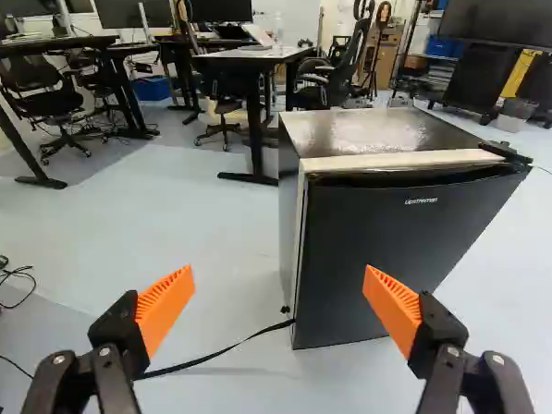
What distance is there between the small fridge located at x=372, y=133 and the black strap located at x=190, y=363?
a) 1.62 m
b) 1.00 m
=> b)
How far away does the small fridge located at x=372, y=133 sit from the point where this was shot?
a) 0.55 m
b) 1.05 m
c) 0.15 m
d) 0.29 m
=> a)
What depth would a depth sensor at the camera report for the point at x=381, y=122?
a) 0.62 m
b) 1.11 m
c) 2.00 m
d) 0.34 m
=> a)
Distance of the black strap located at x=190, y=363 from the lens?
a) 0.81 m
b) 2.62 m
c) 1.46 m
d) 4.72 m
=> a)
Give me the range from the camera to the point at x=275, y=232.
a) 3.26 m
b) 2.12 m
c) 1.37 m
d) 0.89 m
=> c)
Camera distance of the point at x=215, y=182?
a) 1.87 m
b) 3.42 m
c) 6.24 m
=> a)
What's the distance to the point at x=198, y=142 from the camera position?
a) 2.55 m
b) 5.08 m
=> a)
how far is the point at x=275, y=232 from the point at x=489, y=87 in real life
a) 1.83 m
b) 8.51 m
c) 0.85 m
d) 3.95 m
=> d)
